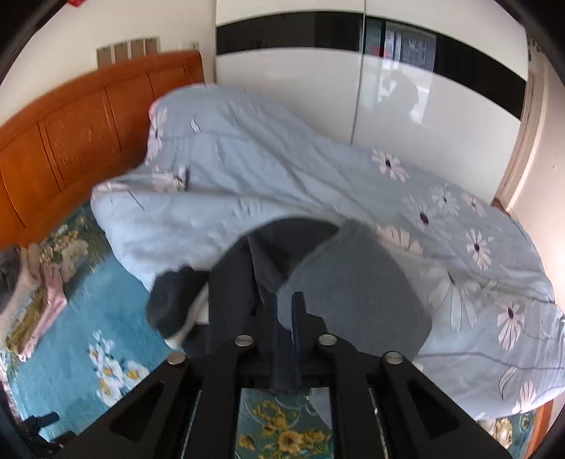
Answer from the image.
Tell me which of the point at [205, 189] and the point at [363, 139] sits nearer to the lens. The point at [205, 189].
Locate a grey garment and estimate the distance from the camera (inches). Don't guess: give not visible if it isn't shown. [357, 293], 10.7 inches
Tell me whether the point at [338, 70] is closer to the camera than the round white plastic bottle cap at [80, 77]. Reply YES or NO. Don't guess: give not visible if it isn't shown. not visible
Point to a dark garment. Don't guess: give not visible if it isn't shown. [233, 282]
